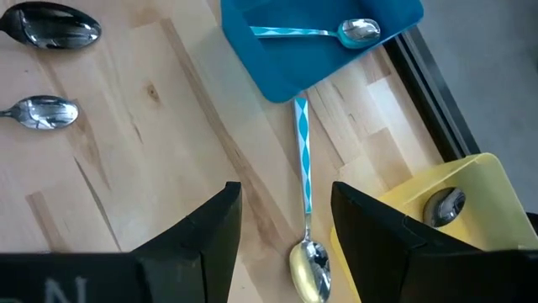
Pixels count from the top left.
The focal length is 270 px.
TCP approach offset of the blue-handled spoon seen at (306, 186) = 15 centimeters
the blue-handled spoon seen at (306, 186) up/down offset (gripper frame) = 7 centimeters down
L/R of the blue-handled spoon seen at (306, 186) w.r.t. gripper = right
